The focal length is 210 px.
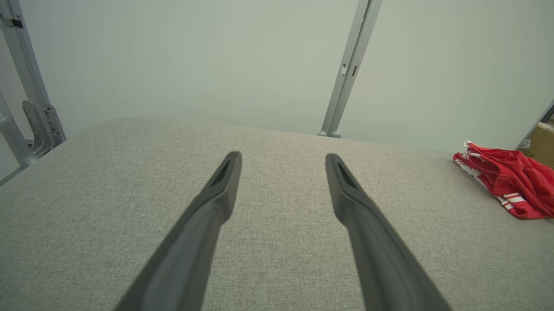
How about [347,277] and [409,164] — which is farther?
[409,164]

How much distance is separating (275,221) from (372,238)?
0.706ft

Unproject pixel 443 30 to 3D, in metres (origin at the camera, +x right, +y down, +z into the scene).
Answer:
(0.574, -0.402, 0.697)

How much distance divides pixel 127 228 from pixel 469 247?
0.45 metres

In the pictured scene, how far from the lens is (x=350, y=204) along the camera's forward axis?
0.08m

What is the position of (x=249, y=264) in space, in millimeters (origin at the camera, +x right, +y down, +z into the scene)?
(-29, 125, 219)

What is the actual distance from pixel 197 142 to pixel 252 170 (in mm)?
126

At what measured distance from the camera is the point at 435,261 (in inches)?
10.10

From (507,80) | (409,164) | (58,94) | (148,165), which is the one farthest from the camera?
(507,80)

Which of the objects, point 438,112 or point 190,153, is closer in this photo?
point 190,153

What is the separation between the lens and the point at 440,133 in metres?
0.94

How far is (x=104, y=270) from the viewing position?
19.0 centimetres

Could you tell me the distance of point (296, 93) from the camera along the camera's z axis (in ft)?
2.43

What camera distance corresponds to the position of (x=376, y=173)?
1.315ft

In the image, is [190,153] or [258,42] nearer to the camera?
[190,153]

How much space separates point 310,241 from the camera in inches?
10.02

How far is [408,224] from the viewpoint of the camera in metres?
0.30

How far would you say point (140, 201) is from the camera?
0.853 ft

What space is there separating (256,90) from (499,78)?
1.00 metres

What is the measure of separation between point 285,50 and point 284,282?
61.8 cm

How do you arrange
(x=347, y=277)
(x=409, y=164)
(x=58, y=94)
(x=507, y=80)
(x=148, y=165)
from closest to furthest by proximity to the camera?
1. (x=347, y=277)
2. (x=148, y=165)
3. (x=409, y=164)
4. (x=58, y=94)
5. (x=507, y=80)

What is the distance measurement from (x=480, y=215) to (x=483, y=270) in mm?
127

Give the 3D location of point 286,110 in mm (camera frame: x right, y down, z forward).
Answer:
(36, -135, 776)
